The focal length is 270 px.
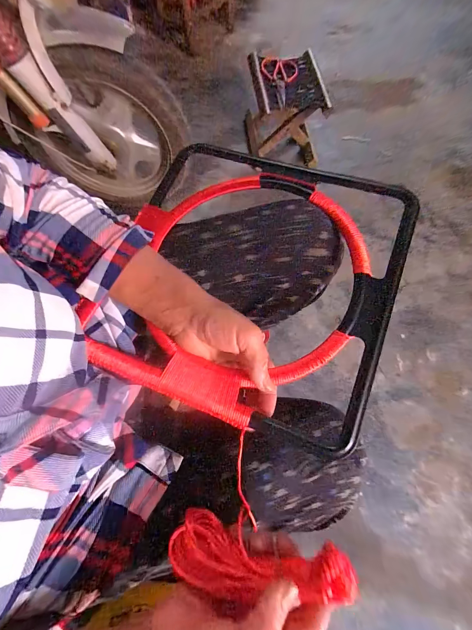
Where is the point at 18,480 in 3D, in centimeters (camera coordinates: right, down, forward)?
(-15.4, 11.7, 19.3)

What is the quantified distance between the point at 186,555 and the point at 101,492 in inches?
3.89

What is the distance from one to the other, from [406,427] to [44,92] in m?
1.07

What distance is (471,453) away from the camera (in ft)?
2.13

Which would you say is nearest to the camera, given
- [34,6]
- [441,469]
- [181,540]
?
[181,540]

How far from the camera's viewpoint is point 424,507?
0.61 meters

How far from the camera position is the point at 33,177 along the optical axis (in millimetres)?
273

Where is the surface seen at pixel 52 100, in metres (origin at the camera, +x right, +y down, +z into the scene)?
(-0.360, -0.422, 0.538)

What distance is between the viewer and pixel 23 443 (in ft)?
0.61

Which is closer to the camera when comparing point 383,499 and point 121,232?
point 121,232

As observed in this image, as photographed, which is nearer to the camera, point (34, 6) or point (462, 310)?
point (34, 6)

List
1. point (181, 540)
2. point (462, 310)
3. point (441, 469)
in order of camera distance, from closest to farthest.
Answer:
point (181, 540) → point (441, 469) → point (462, 310)

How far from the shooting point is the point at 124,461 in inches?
10.72

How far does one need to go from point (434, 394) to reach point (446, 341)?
147 mm

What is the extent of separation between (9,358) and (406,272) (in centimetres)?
93.3

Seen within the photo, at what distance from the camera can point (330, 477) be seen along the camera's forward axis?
30.7cm

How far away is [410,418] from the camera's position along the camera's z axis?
2.229 feet

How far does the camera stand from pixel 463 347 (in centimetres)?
71.2

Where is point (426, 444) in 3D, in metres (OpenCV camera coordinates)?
(0.460, 0.313, 0.662)

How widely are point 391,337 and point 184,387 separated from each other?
0.66 meters

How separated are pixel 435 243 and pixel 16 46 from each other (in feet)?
3.58

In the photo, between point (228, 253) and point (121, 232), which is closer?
point (121, 232)

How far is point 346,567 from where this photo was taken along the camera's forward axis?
194mm
